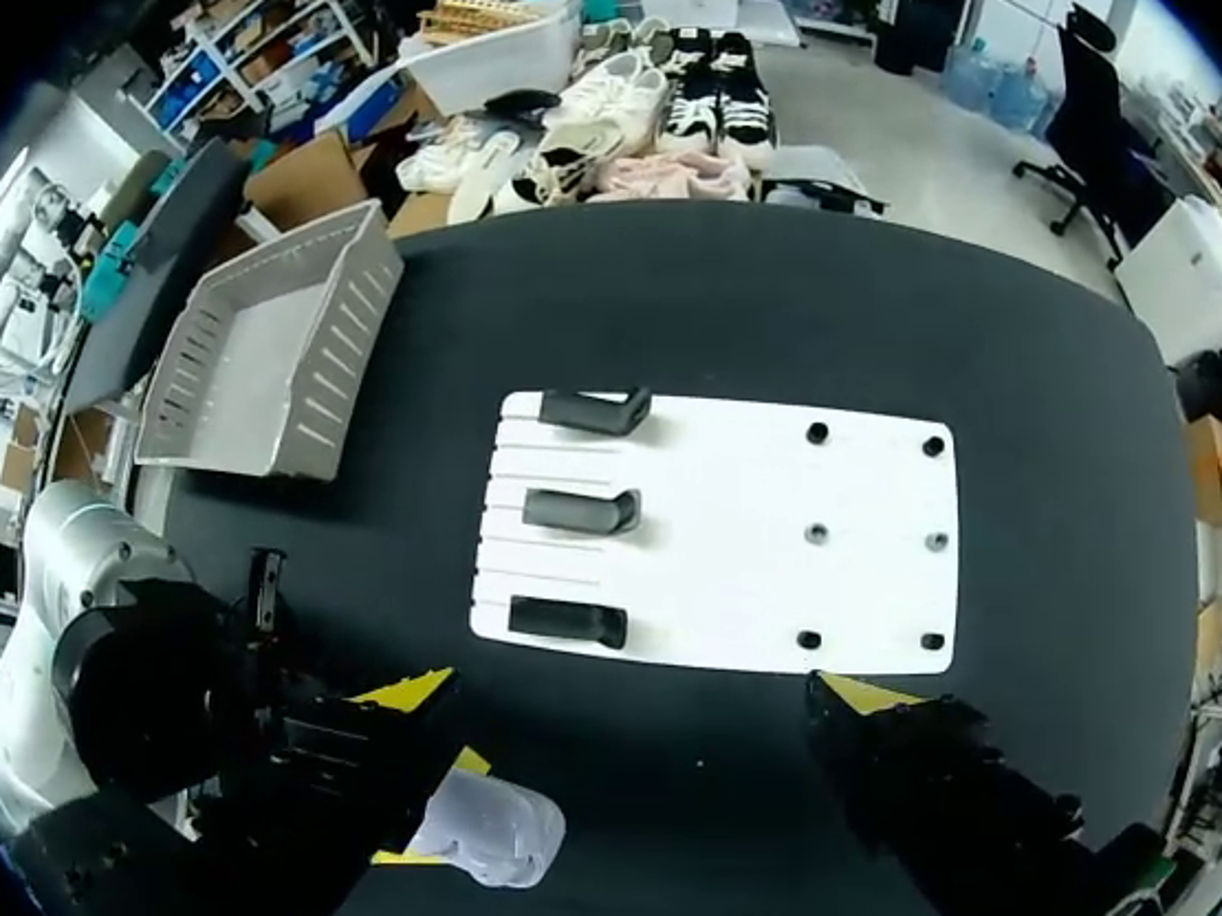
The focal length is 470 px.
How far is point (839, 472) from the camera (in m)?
0.26
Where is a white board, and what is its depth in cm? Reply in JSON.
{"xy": [714, 536], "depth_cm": 26.2}
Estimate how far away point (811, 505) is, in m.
0.26
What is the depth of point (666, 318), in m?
0.30
